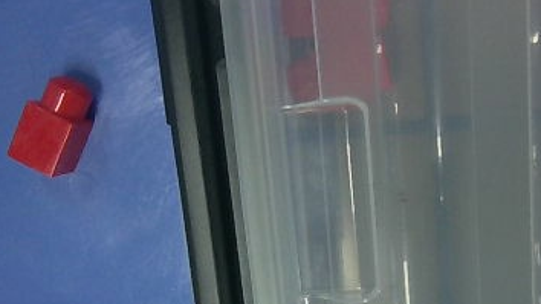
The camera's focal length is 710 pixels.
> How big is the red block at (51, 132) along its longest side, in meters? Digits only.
0.061
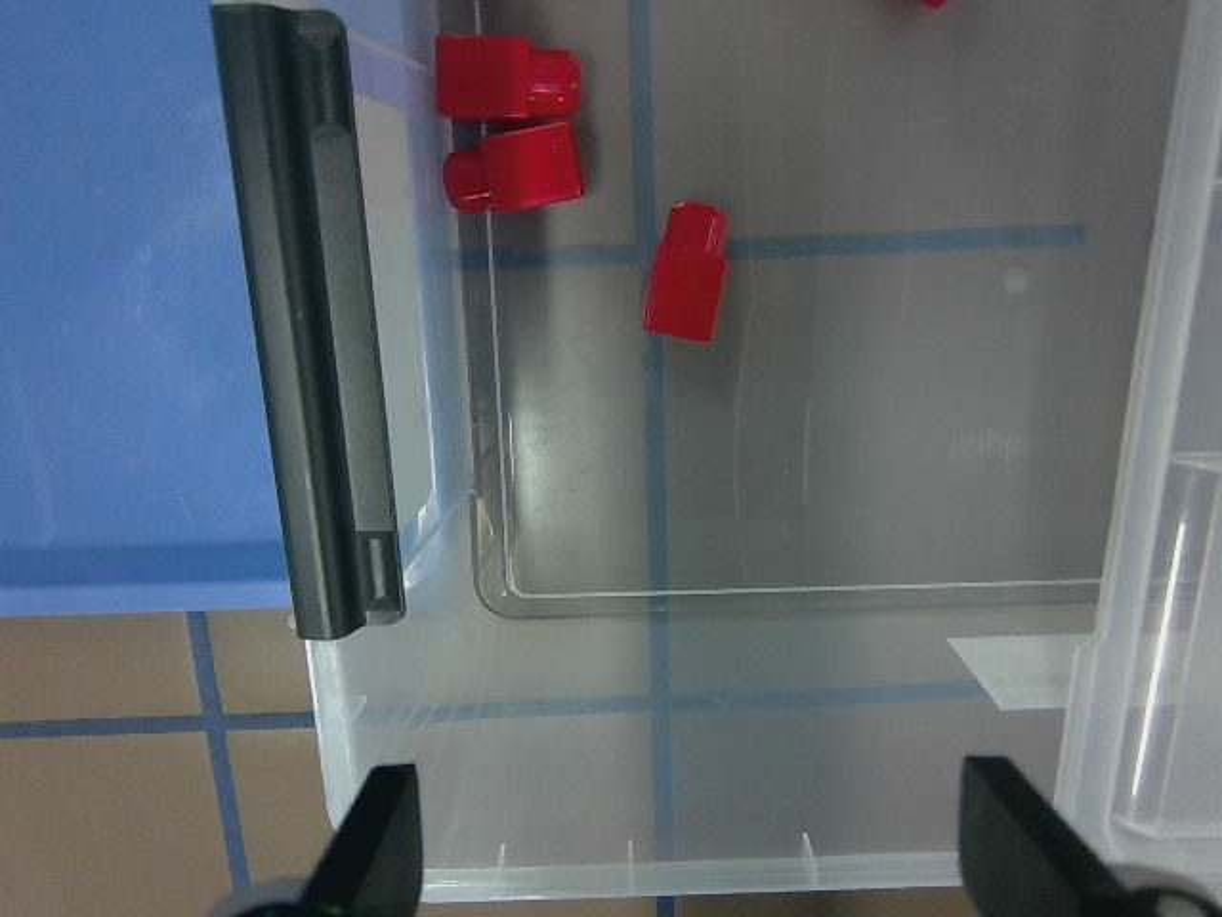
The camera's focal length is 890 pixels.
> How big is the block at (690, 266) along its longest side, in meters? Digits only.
0.058
